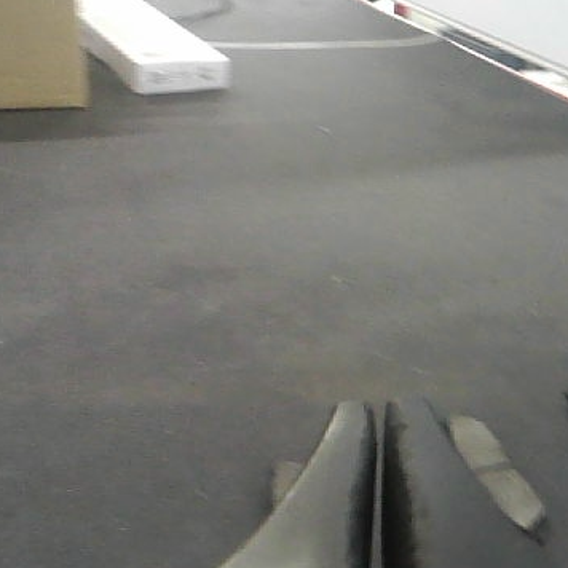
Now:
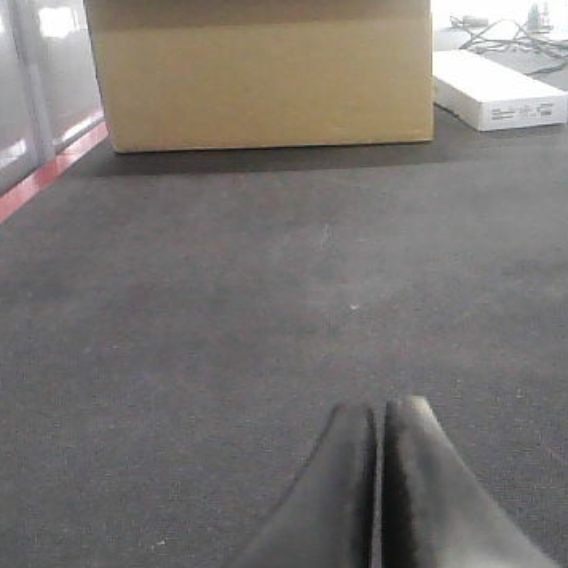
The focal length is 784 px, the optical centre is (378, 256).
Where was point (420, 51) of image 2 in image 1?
[67, 13]
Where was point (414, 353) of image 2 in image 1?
[64, 393]
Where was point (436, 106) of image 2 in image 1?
[91, 62]
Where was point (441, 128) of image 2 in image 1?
[95, 92]
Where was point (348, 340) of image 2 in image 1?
out of view
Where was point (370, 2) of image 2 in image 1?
out of view
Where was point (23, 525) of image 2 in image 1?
out of view
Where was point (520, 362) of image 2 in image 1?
[171, 392]
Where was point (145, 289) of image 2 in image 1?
out of view
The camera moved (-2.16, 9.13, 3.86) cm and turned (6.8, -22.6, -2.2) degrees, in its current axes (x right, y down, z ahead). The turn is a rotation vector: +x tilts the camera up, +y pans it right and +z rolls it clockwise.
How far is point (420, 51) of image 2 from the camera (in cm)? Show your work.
Same point in image 1: (67, 13)
Lens distortion: small
With the camera's turn undone = (67, 13) rotated by (-6.8, 22.6, 2.2) degrees = (402, 121)
Parallax in y = 121 - 51 = 70 px
Pixels from centre = 121 - 256 = -135 px
Depth = (focal length · move down - pixels from centre · move ahead) / parallax = (784 · 9.13 - (-135) · 3.86) / 70 = (7157.92 - (-521.1)) / 70 = 7679.02 / 70 = 109.7 cm
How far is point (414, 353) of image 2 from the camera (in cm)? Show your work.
Same point in image 1: (64, 393)
Lens distortion: small
With the camera's turn undone = (64, 393) rotated by (-6.8, 22.6, 2.2) degrees = (379, 473)
Parallax in y = 473 - 353 = 120 px
Pixels from centre = 473 - 256 = 217 px
Depth = (focal length · move down - pixels from centre · move ahead) / parallax = (784 · 9.13 - 217 · 3.86) / 120 = (7157.92 - 837.62) / 120 = 6320.3 / 120 = 52.7 cm
